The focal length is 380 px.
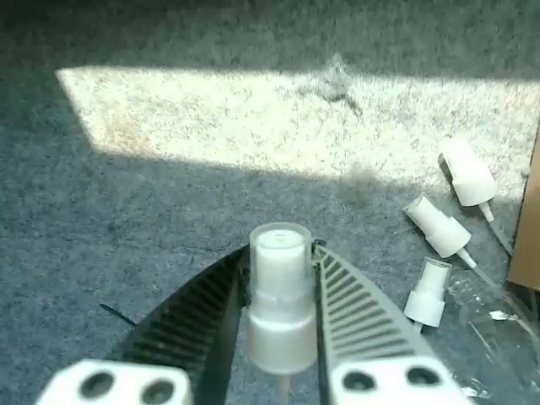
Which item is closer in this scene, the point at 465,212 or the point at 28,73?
the point at 465,212

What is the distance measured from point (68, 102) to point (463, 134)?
0.288 m

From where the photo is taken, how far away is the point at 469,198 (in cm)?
23.9

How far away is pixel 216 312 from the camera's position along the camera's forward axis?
0.104 m

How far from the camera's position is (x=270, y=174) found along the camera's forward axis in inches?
10.78

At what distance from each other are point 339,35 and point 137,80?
15.0 centimetres

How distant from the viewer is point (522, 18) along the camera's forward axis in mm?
243

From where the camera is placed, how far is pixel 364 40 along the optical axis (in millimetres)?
259

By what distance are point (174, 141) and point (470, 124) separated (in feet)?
0.676

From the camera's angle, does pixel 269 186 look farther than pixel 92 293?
No

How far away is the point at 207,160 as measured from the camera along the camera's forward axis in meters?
0.280

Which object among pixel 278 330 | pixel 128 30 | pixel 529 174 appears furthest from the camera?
pixel 128 30

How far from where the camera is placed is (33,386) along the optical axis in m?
0.305

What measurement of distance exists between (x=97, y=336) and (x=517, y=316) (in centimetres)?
30.2

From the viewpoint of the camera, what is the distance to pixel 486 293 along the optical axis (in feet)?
0.835

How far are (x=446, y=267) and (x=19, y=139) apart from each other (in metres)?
0.329

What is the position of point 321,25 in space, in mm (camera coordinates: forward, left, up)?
(262, -36, 121)

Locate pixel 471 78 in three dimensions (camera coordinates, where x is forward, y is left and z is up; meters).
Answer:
(0.251, -0.132, 0.081)

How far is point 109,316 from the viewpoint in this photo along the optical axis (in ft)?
0.967

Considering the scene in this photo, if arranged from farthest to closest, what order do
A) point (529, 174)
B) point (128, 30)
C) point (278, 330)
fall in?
point (128, 30)
point (529, 174)
point (278, 330)

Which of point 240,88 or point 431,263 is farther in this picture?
point 240,88

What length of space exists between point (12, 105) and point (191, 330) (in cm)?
29.6

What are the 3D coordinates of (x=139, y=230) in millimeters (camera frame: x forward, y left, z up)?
(290, 99, -22)
